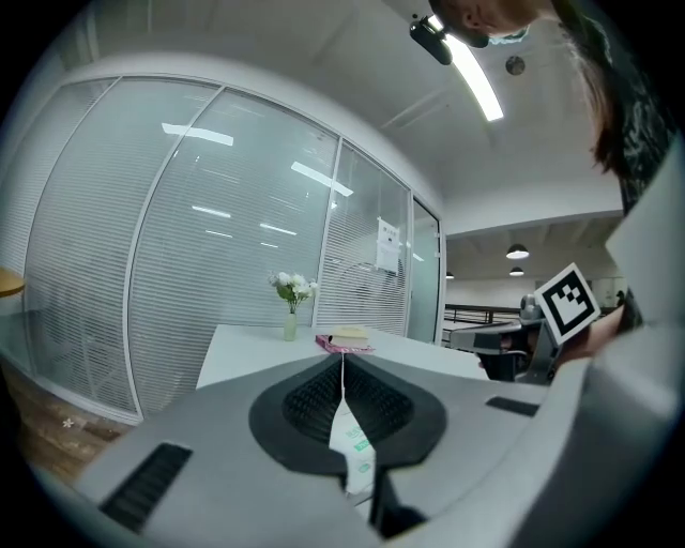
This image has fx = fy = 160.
Could you tell me how far apart the surface at (431, 156) and the surface at (409, 280) really are?
Answer: approx. 263.5 cm
camera to the surface at (335, 232) distance pls
Answer: approx. 117.1 cm
Between the surface at (361, 189) and the surface at (328, 239), what's closest to the camera?
Answer: the surface at (328, 239)
Am I right that the surface at (409, 280) is closer to the camera than the surface at (208, 206), or not?
Answer: no
